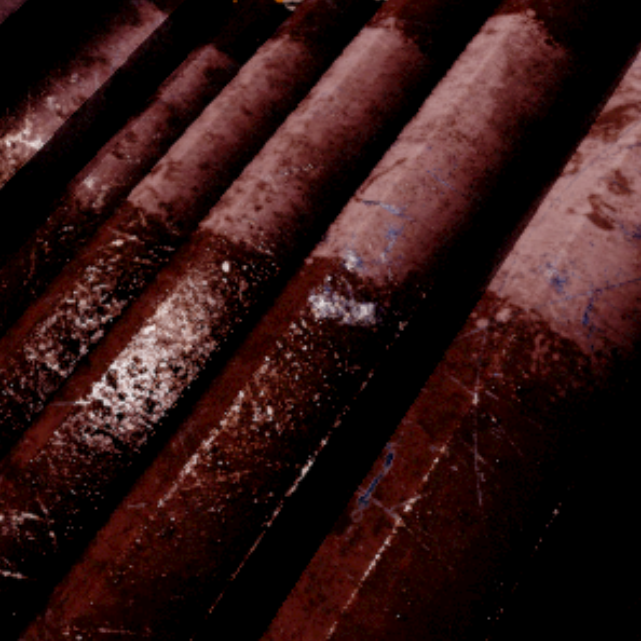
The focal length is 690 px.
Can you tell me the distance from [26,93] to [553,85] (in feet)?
6.68

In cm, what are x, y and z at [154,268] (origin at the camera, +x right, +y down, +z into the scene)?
(-55, -18, 226)

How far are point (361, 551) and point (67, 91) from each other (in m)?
2.35

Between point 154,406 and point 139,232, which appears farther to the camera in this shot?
point 139,232

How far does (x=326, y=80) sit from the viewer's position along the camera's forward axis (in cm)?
217

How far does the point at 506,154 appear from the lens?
1.73 m

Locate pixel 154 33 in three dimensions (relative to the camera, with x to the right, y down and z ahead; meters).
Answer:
(-0.71, -1.22, 2.89)

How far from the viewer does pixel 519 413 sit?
3.93 feet

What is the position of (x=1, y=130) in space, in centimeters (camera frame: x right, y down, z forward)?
(-126, -75, 267)

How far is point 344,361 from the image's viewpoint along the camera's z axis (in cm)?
154

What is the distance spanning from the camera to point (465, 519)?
1.14m

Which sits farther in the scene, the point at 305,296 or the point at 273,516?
the point at 305,296

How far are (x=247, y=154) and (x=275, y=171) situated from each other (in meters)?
0.42

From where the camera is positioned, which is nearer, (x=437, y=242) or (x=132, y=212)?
(x=437, y=242)

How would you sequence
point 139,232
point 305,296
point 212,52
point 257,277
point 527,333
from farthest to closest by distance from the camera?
point 212,52, point 139,232, point 257,277, point 305,296, point 527,333

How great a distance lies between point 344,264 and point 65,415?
32.4 inches

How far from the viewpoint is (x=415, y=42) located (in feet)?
7.21

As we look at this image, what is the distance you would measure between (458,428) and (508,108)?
0.96 m

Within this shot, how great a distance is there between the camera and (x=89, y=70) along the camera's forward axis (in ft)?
9.16

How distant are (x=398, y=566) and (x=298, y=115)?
146cm

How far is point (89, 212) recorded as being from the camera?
264cm

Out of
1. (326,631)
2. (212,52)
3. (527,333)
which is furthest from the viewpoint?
(212,52)

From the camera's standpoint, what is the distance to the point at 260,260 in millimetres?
1944
